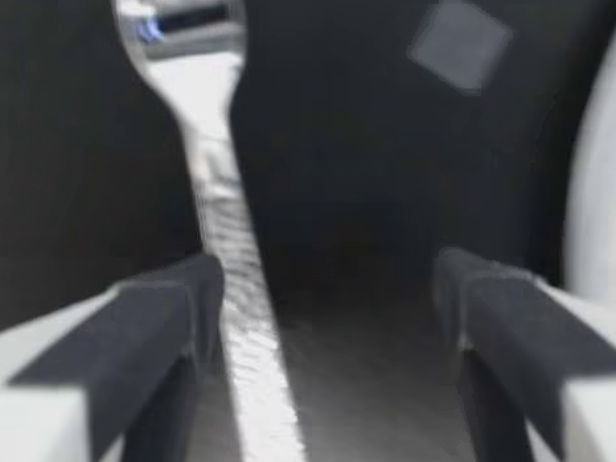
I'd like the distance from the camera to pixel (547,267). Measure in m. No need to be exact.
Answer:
Roughly 0.20 m
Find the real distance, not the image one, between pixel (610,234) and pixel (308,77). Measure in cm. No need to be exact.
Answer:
Roughly 8 cm
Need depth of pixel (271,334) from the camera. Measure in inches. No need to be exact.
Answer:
Roughly 8 in
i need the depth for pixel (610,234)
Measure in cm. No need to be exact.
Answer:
Roughly 20 cm
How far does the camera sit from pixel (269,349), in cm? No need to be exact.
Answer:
Roughly 20 cm
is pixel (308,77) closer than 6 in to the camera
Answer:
No
